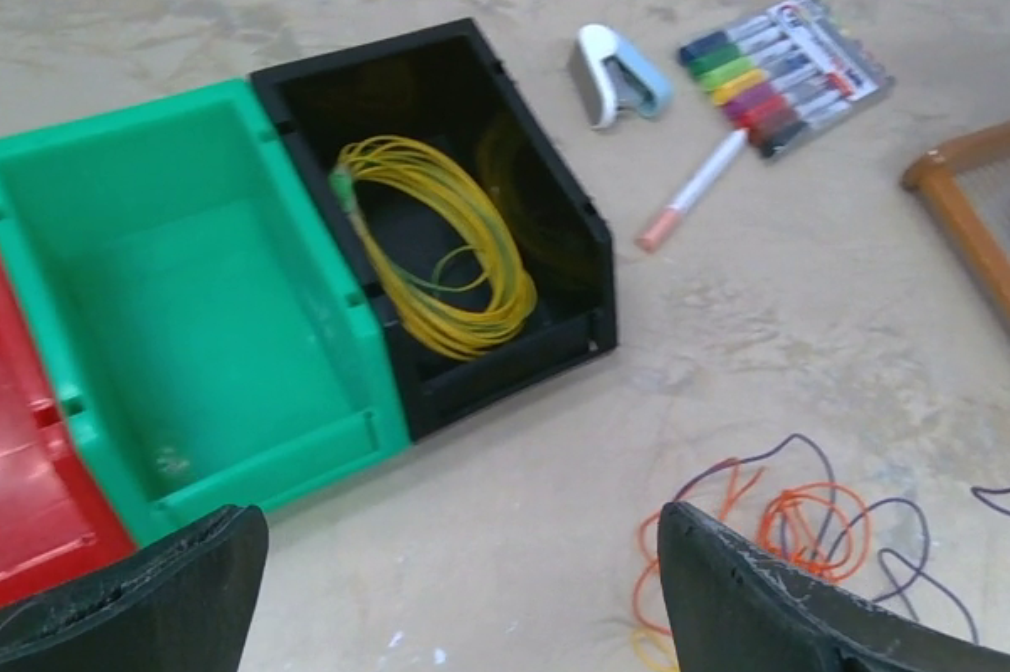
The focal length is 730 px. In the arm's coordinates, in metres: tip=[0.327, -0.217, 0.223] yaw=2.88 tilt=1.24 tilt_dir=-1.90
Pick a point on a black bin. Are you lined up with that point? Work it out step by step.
Black bin: at (419, 84)
Spot straight below the gripper: (389, 623)
Gap right in the image ≈ -0.005 m, ignoring height (the point only appears right of the landing spot because of the viewpoint)
Gap up in the image ≈ 0.266 m
Image right, in the arm's axes = (cos(yaw), sin(yaw)) = (cos(2.88), sin(2.88)) = (-0.966, 0.259)
Image up, in the arm's axes = (-sin(yaw), cos(yaw)) = (-0.259, -0.966)
Move = gap right × image right + gap up × image up = -0.005 × (-0.966, 0.259) + 0.266 × (-0.259, -0.966) = (-0.064, -0.258) m
Goal = tip + move = (0.327, -0.217) + (-0.064, -0.258) = (0.263, -0.475) m
Length of the move = √((-0.064)² + (-0.258)²) = 0.266 m
Lined up (within 0.02 m)? 0.266 ≥ 0.02, so no
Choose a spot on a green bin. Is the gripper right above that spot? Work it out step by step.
Green bin: at (195, 308)
Spot straight below the gripper: (389, 623)
Gap right in the image ≈ -0.107 m
Gap up in the image ≈ 0.149 m
Image right, in the arm's axes = (cos(yaw), sin(yaw)) = (cos(2.88), sin(2.88)) = (-0.966, 0.259)
Image up, in the arm's axes = (-sin(yaw), cos(yaw)) = (-0.259, -0.966)
Move = gap right × image right + gap up × image up = -0.107 × (-0.966, 0.259) + 0.149 × (-0.259, -0.966) = (0.065, -0.172) m
Goal = tip + move = (0.327, -0.217) + (0.065, -0.172) = (0.392, -0.389) m
Length of the move = √(0.065² + (-0.172)²) = 0.184 m
Lined up (within 0.02 m)? 0.184 ≥ 0.02, so no
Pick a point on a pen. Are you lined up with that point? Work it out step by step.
Pen: at (725, 152)
Spot straight below the gripper: (389, 623)
Gap right in the image ≈ 0.196 m
Gap up in the image ≈ 0.294 m
Image right, in the arm's axes = (cos(yaw), sin(yaw)) = (cos(2.88), sin(2.88)) = (-0.966, 0.259)
Image up, in the arm's axes = (-sin(yaw), cos(yaw)) = (-0.259, -0.966)
Move = gap right × image right + gap up × image up = 0.196 × (-0.966, 0.259) + 0.294 × (-0.259, -0.966) = (-0.265, -0.233) m
Goal = tip + move = (0.327, -0.217) + (-0.265, -0.233) = (0.062, -0.450) m
Length of the move = √((-0.265)² + (-0.233)²) = 0.353 m
Lined up (within 0.02 m)? 0.353 ≥ 0.02, so no
